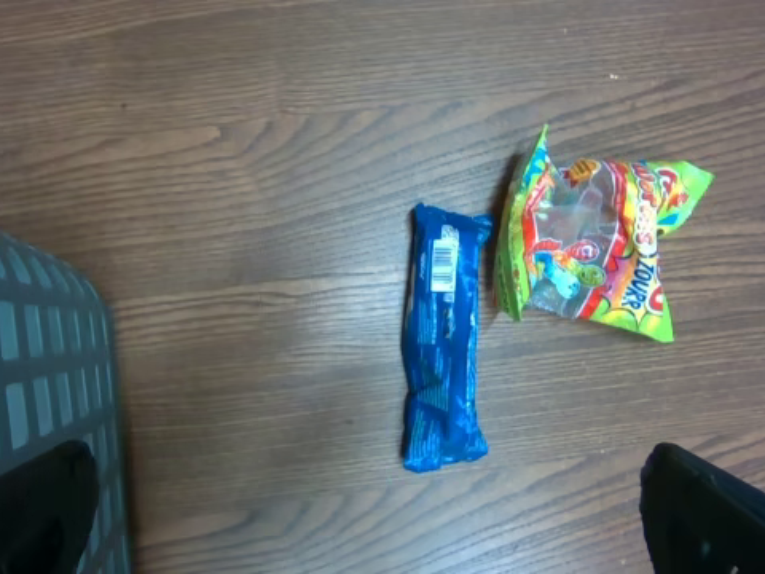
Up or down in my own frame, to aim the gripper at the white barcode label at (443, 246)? Down.
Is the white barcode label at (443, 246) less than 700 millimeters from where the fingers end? Yes.
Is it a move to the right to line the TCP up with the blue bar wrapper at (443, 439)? Yes.
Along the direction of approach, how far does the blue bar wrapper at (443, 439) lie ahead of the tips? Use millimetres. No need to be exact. Roughly 212 millimeters.
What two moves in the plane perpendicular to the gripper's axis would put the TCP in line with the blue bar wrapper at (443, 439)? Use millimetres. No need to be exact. 58 millimeters right, 185 millimeters down.
